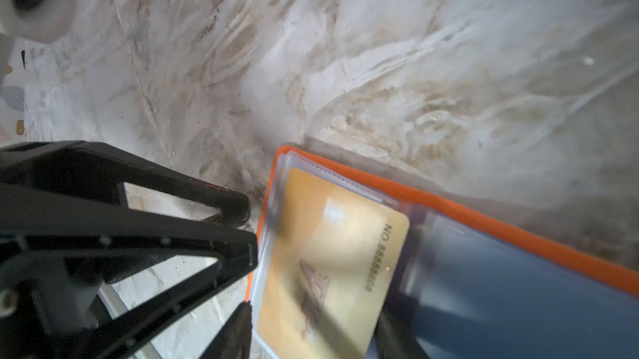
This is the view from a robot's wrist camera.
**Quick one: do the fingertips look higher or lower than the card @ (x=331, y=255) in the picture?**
The fingertips are lower in the picture.

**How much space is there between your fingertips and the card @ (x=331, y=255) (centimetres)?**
My estimate: 2.3 cm.

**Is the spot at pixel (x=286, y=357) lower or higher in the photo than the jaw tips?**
The spot at pixel (x=286, y=357) is lower in the photo.

